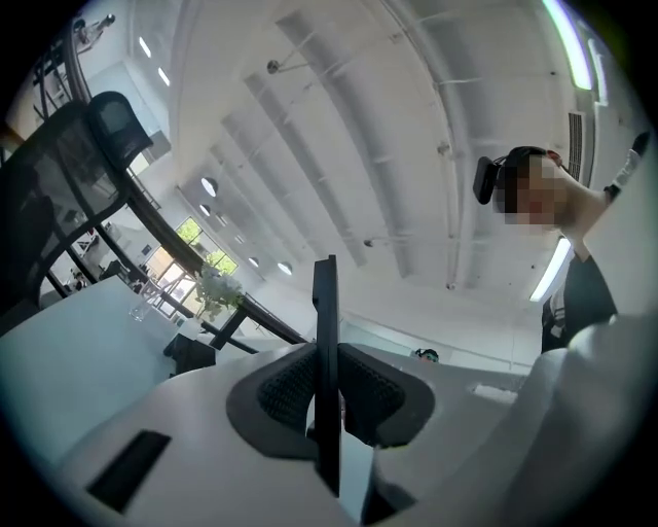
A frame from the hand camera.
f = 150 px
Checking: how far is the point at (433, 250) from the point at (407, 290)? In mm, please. 1274mm
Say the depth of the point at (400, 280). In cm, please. 382.5cm
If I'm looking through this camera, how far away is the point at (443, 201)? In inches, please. 75.4in
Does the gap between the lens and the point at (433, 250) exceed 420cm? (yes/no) no
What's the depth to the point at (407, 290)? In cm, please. 355.5cm
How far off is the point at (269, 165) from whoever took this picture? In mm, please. 3505mm
